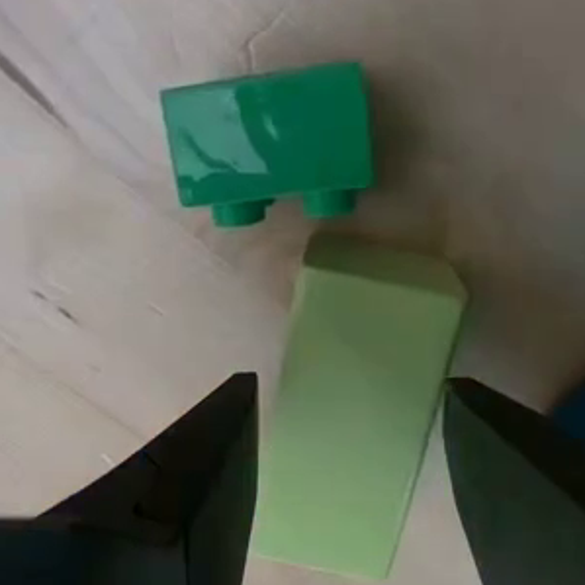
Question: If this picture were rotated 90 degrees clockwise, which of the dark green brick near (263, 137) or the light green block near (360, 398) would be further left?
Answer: the light green block

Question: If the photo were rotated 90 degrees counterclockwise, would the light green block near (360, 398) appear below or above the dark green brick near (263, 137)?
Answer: above

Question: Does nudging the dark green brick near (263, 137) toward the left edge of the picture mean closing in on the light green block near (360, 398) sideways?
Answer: no

